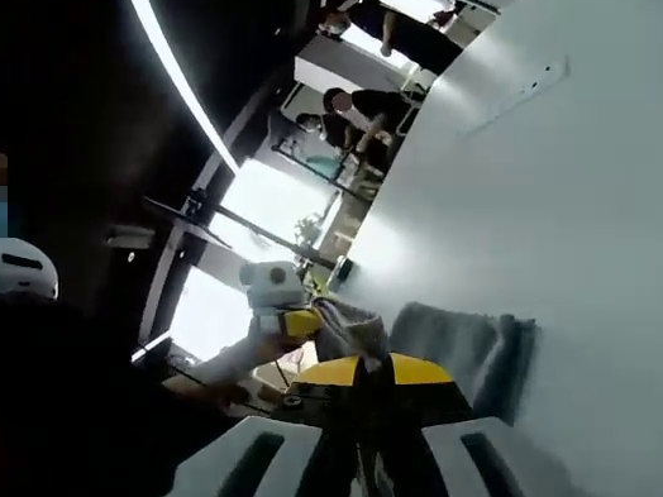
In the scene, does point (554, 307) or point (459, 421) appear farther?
point (554, 307)

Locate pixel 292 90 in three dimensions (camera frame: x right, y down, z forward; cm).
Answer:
(-85.1, -309.4, 461.6)

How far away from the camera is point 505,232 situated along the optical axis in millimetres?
208

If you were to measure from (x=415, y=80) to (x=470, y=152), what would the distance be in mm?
3190

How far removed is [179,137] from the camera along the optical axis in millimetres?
2806

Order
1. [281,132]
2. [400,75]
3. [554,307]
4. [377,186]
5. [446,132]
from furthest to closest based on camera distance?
[400,75] → [377,186] → [281,132] → [446,132] → [554,307]

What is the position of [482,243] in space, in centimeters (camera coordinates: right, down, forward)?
(15.0, -0.4, 23.7)

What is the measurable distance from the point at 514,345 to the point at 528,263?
0.229ft

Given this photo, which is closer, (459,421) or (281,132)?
(459,421)

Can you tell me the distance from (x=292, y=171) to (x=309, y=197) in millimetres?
594

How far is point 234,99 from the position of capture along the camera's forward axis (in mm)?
3300

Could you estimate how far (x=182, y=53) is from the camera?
1849 millimetres

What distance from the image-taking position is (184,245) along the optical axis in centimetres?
411.6

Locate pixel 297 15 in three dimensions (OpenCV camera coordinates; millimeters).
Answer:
(-669, -3549, 2955)

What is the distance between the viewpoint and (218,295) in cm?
461.0

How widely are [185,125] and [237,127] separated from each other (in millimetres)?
1161

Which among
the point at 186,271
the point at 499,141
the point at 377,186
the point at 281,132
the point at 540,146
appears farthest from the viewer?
the point at 186,271

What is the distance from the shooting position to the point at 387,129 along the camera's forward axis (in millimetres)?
2131

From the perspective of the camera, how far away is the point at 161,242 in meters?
3.51

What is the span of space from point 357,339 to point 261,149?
201.22 inches

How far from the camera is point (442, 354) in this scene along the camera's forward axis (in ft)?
0.66

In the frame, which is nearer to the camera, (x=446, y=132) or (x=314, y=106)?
(x=446, y=132)

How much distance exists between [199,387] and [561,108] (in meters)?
0.66
